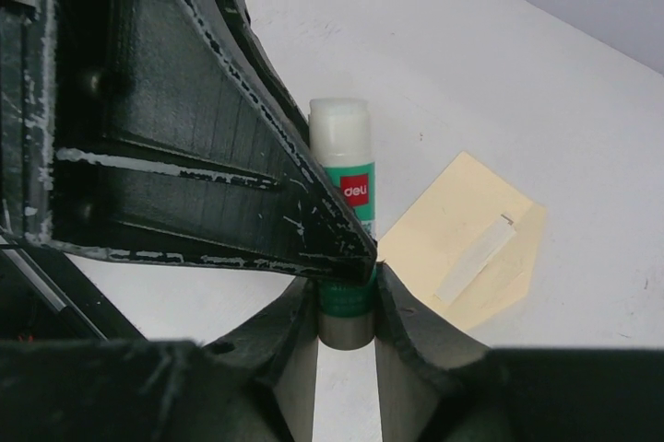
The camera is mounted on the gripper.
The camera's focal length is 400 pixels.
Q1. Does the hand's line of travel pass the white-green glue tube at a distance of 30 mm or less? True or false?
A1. false

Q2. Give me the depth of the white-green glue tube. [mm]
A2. 107 mm, roughly.

